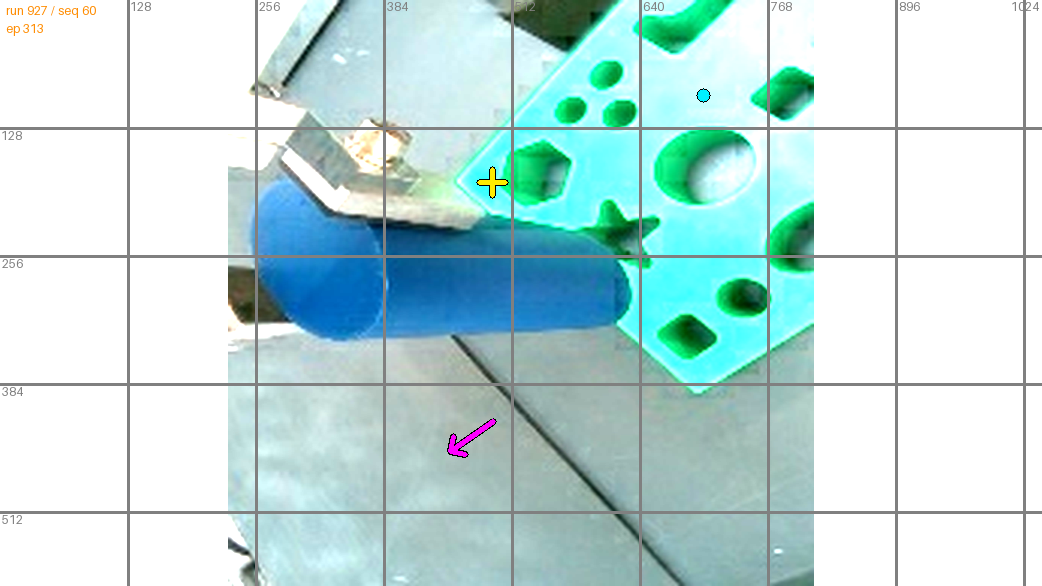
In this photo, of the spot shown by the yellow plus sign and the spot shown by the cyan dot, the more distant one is the spot shown by the yellow plus sign.
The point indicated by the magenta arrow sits 427 millimetres from the camera.
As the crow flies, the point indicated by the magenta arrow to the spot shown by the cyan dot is 329 millimetres.
